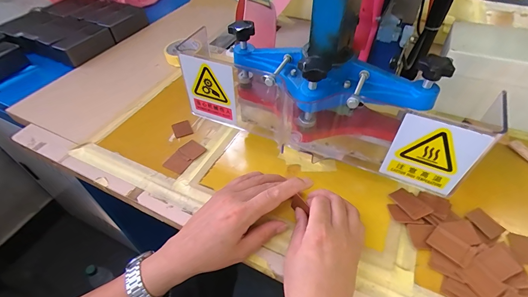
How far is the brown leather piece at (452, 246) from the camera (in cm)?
34.4
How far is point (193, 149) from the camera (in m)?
0.48
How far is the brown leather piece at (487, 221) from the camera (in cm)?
37.5
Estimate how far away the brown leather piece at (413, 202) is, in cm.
39.3
